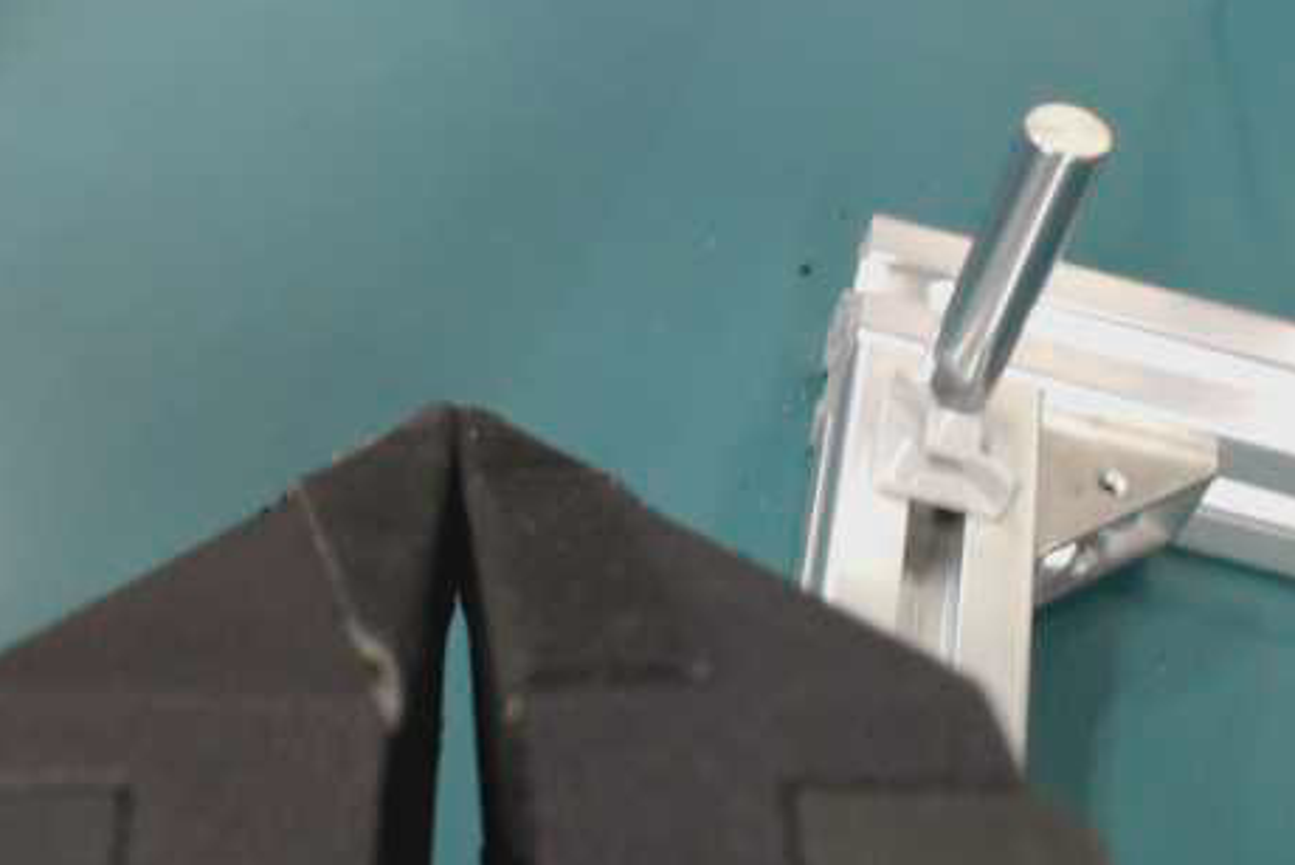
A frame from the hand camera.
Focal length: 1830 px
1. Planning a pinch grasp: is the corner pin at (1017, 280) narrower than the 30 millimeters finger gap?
yes
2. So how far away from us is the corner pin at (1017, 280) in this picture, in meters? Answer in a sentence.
The estimated depth of the corner pin at (1017, 280) from the camera is 0.257 meters.
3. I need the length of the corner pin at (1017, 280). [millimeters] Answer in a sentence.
The actual length of the corner pin at (1017, 280) is close to 49 millimeters.
